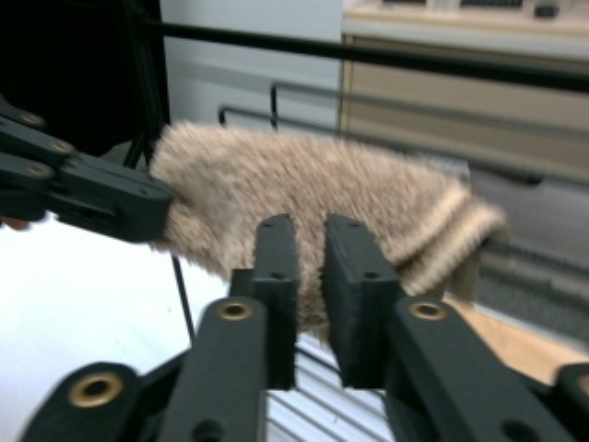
1. From the viewpoint of this shot, is pixel x=2, y=127 under 30 cm away?
A. Yes B. No
A
2. How far away does pixel x=538, y=26 sit from the point where this was shot?
A. 108 cm B. 228 cm
A
3. How long would a straight line from pixel x=2, y=127 to pixel x=413, y=312 be?
A. 33 cm B. 16 cm C. 8 cm
B
4. Let me know the depth of pixel x=413, y=312.
A. 10 cm B. 3 cm C. 7 cm D. 5 cm
C
5. Along the viewing direction, how far away is pixel x=197, y=69?
A. 375 cm B. 542 cm C. 259 cm D. 179 cm
D
6. farther from camera: pixel x=148, y=223 than pixel x=560, y=194?
A. Yes B. No
B
